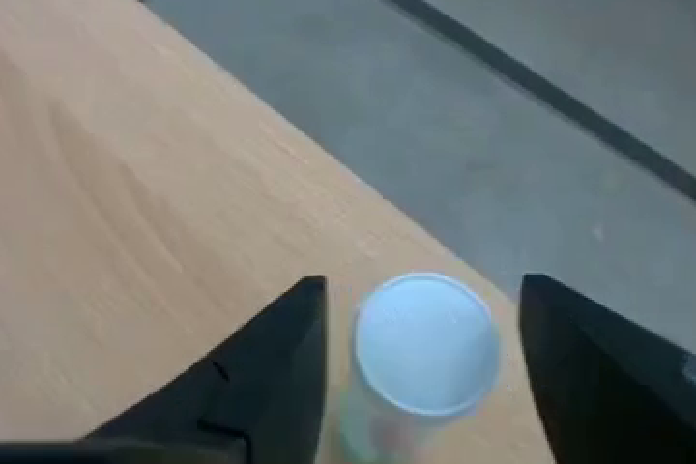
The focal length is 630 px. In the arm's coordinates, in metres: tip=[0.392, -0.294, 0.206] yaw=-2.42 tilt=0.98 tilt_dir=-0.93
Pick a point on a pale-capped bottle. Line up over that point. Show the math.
Pale-capped bottle: pixel (422, 348)
Going straight down, the gripper lands at: (437, 313)
Gap right in the picture ≈ -0.002 m
Gap up in the picture ≈ -0.007 m
Picture right, in the arm's axes = (cos(yaw), sin(yaw)) = (cos(-2.42), sin(-2.42)) = (-0.751, -0.661)
Picture up, in the arm's axes = (-sin(yaw), cos(yaw)) = (0.661, -0.751)
Move = gap right × picture right + gap up × picture up = -0.002 × (-0.751, -0.661) + (-0.007) × (0.661, -0.751) = (-0.003, 0.007) m
Goal = tip + move = (0.392, -0.294) + (-0.003, 0.007) = (0.389, -0.287) m
Distance to move = √((-0.003)² + 0.007²) = 0.008 m
Lined up already (within 0.02 m)? 0.008 < 0.02, so yes
